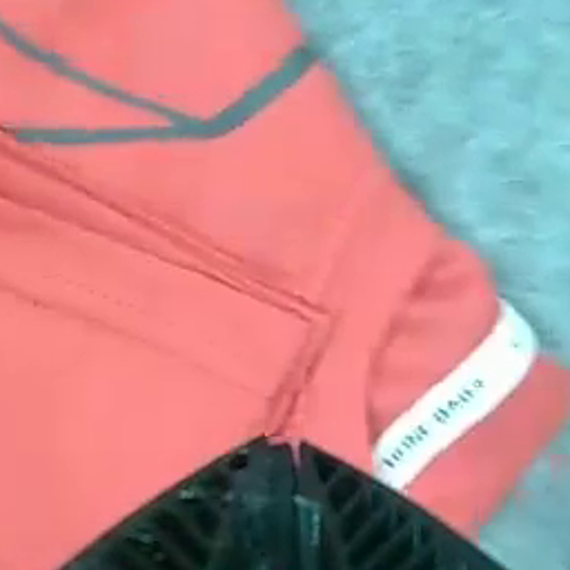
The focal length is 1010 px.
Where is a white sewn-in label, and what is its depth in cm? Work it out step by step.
Position in the image: (450, 401)
Edges: (437, 384), (478, 421)
Apparent size = √((478 − 437)² + (421 − 384)²) = 55 px
Physical size ≈ 1.2 cm
Distance from the camera = focal length × physical size ÷ apparent size = 1010 × 1.2 ÷ 55 = 22.0 cm
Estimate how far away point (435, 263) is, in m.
0.205
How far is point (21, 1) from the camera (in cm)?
19.1
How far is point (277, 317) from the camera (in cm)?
20.2
